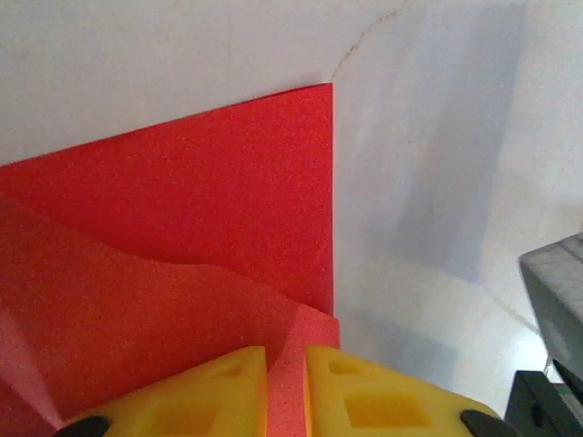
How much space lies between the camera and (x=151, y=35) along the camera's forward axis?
0.196 feet

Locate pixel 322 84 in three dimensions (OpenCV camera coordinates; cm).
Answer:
(0.6, -2.7, 9.0)

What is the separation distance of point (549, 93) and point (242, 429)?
10.62 inches

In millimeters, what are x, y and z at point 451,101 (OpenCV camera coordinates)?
(53, -39, 146)

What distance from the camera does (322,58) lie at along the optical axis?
0.090m

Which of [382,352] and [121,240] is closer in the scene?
[121,240]

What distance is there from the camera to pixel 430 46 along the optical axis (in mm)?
125

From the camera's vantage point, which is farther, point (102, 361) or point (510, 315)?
point (510, 315)

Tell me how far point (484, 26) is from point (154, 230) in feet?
0.464

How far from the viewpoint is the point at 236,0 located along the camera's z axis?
0.227 feet

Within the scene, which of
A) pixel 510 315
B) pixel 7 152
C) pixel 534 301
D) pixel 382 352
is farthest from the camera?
pixel 510 315

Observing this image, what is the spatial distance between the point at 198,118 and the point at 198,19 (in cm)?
1.5

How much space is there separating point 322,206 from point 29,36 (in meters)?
0.066

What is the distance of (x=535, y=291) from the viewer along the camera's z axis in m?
0.112

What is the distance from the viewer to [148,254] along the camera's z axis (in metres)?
0.069

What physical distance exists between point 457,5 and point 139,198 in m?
0.117

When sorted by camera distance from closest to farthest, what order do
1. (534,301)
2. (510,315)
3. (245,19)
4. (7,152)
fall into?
(7,152), (245,19), (534,301), (510,315)

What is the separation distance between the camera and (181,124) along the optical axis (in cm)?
6.7

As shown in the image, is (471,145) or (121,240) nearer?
(121,240)

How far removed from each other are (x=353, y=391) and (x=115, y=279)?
0.041m

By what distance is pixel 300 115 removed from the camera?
0.087 metres

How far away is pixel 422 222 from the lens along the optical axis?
15.3 centimetres

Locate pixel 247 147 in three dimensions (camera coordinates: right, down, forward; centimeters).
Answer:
(-0.8, -1.3, 7.9)
